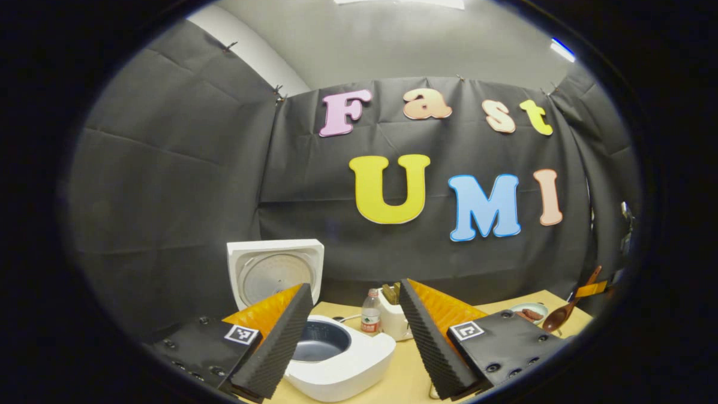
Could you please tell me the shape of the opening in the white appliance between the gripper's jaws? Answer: Round
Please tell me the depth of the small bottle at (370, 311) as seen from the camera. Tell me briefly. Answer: 20.3 inches, roughly.
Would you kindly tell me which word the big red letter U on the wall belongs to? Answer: The big letter U is actually yellow, and it belongs to the word "UMI".
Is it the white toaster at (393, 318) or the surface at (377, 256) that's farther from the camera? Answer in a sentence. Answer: It would be the surface at (377, 256).
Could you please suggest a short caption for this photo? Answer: Gripper facing a tabletop with an open white cooker
